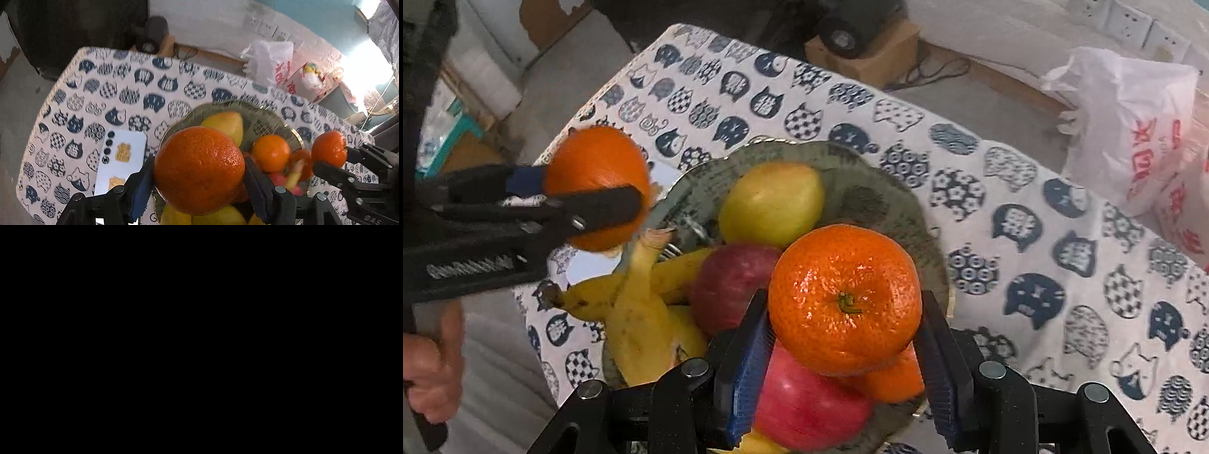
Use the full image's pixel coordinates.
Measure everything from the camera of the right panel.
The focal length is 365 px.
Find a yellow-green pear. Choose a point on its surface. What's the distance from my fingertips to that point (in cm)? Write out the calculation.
Where the fingertips would meet: pixel (846, 310), depth ≈ 12.9 cm
Yellow-green pear: pixel (770, 205), depth ≈ 23.8 cm
Forward = object depth − fingertip depth = 23.8 − 12.9 = 10.9 cm
Right of the fingertips ≈ -4.9 cm
Down from the fingertips ≈ -3.9 cm
Straight-line distance = √(forward² + right² + down²) = √(10.9² + (-4.9)² + (-3.9)²) = 12.6 cm
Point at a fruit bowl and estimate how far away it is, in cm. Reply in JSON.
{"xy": [906, 205], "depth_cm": 22.7}
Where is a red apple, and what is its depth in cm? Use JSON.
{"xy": [809, 403], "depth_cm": 15.8}
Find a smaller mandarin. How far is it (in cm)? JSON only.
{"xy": [845, 297], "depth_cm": 9.3}
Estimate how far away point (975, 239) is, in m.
0.25
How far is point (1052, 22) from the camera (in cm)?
58.3
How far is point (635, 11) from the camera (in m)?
0.57
